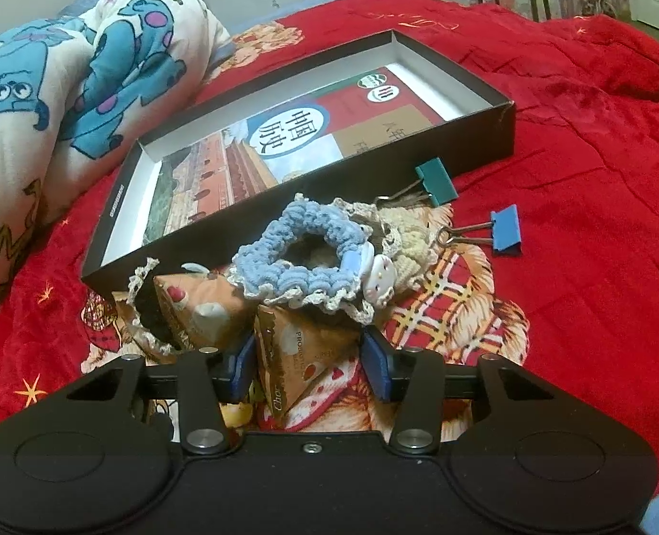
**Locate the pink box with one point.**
no pink box in this image

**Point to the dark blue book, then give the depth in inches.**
not found

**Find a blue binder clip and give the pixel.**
x=504, y=229

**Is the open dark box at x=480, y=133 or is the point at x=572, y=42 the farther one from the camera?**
the point at x=572, y=42

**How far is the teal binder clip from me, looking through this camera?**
7.9 inches

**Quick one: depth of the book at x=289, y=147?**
11.4 inches

